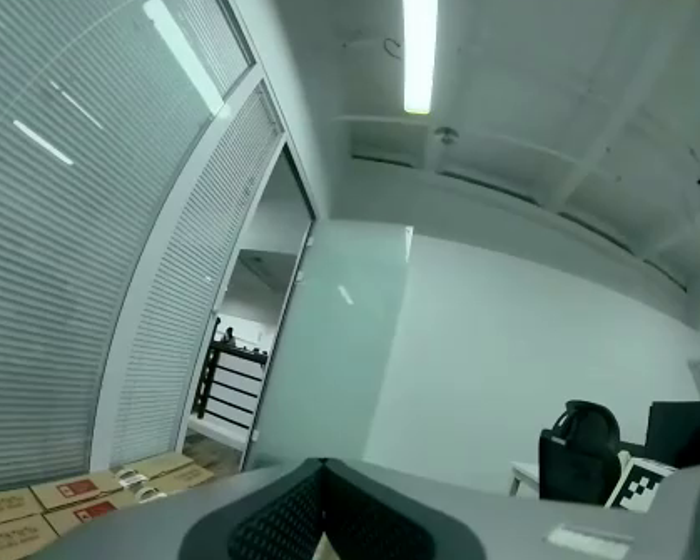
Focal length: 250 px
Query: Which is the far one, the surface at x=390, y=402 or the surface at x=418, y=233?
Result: surface at x=418, y=233
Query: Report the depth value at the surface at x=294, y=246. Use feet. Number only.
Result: 9.3
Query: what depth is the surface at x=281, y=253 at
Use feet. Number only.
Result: 9.2
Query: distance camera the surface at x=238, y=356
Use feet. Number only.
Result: 8.0
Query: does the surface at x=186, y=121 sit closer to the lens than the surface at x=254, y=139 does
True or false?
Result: True.
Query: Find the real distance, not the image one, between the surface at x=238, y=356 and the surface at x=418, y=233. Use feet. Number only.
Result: 7.7
